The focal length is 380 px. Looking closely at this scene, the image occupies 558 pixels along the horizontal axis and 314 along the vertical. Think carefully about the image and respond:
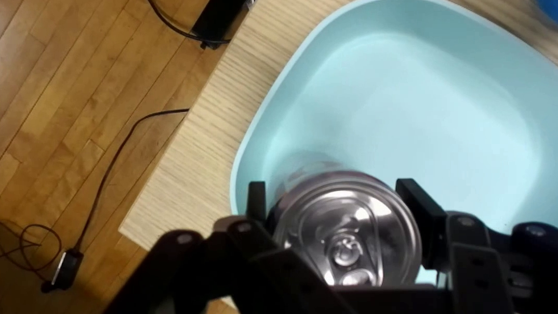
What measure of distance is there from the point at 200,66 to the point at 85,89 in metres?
0.322

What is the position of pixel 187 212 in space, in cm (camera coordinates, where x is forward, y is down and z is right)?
(26.5, 3.9, -6.4)

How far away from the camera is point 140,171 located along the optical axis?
1.007 meters

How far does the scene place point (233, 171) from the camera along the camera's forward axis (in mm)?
232

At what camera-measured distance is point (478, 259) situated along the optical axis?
0.102 m

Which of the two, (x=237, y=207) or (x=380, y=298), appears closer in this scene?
(x=380, y=298)

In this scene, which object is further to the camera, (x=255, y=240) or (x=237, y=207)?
(x=237, y=207)

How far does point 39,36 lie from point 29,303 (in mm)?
768

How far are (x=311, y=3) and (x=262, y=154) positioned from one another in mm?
101

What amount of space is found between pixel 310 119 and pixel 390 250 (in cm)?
12.5

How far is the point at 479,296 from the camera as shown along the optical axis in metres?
0.087

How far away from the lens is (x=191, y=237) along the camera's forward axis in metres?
0.116

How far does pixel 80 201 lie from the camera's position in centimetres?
103.2

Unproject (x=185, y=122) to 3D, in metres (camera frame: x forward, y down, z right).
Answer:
(0.258, -0.024, -0.064)

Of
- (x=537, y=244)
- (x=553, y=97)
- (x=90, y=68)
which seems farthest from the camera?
(x=90, y=68)

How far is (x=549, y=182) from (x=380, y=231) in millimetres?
158

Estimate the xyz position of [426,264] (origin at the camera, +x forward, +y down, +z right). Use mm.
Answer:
(141, 40, 54)

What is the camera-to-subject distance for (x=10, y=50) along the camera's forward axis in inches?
39.47

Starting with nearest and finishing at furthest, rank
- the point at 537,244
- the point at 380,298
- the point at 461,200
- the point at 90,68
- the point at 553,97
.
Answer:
the point at 380,298
the point at 537,244
the point at 553,97
the point at 461,200
the point at 90,68

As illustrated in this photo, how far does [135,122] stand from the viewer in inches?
39.07

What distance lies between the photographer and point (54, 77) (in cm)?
99.8

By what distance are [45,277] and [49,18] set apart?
2.373ft

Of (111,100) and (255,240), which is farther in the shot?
(111,100)
